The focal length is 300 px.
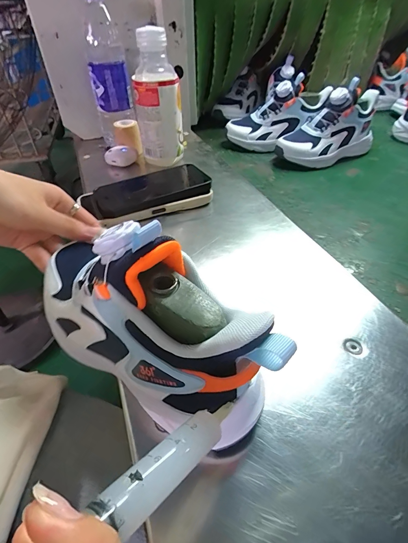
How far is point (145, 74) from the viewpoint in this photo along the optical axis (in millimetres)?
419

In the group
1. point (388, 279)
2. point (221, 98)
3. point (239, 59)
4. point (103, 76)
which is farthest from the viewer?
point (221, 98)

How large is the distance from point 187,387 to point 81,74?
561 millimetres

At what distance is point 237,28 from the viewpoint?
1.879ft

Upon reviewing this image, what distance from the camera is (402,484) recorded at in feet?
0.571

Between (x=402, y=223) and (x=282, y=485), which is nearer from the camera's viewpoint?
(x=282, y=485)

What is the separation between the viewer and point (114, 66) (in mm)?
493

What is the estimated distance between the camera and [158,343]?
15.9cm

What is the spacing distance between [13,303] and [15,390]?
3.220ft

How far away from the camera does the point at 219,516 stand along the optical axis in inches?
6.47

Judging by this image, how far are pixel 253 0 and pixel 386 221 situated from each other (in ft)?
1.533

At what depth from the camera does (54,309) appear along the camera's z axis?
237mm

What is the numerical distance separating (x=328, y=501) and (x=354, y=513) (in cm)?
1.4

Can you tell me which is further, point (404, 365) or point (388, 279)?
point (388, 279)

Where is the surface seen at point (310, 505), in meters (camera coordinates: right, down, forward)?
(0.059, 0.130, 0.168)

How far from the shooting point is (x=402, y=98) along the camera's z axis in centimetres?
77.0

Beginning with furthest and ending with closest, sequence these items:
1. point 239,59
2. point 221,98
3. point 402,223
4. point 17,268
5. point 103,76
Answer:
1. point 17,268
2. point 221,98
3. point 239,59
4. point 103,76
5. point 402,223

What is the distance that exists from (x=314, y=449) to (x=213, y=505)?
0.227 feet

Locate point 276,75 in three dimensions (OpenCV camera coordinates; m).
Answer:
(0.159, -0.432, 0.668)

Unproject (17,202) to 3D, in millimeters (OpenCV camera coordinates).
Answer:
(-152, -56, 247)

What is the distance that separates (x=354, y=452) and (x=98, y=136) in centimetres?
60.3

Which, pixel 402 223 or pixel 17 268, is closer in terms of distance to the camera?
pixel 402 223

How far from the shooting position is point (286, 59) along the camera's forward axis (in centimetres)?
66.6
